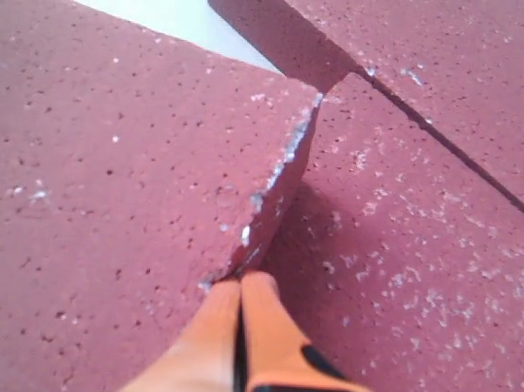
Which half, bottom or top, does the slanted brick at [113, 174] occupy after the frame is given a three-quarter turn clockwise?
Bottom.

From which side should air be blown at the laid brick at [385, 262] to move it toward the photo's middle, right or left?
Right.

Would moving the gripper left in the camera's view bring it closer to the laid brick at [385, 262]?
No.

